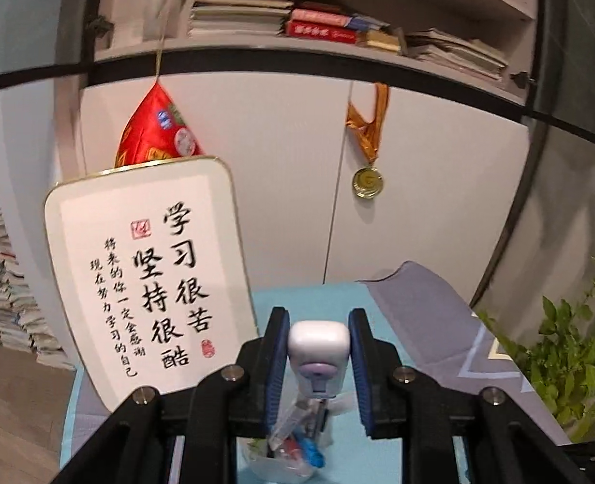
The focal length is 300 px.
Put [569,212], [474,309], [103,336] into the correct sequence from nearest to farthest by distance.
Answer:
[103,336], [569,212], [474,309]

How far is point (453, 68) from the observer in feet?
1.905

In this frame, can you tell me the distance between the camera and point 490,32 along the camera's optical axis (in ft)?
1.919

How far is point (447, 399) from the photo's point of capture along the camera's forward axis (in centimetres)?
6.7

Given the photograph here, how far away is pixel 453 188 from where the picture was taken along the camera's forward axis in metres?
0.629

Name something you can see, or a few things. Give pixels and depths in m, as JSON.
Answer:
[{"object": "frosted pen cup", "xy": [280, 459], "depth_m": 0.155}]

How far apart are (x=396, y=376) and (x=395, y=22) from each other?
913 millimetres

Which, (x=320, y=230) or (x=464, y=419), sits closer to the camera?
(x=464, y=419)

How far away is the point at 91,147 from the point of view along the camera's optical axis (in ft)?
1.472

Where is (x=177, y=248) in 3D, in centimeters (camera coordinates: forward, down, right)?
(25.8, 0.6, -11.1)

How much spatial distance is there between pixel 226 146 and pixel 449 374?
1.654 feet

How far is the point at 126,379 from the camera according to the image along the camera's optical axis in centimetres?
23.8

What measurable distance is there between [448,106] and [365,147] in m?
0.217

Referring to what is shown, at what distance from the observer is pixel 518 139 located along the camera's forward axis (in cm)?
57.9

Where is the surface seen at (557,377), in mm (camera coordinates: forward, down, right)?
(401, 297, 552)

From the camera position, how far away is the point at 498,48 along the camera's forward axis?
576 mm

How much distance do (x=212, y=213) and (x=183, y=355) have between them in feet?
0.468

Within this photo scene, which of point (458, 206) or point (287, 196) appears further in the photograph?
point (458, 206)
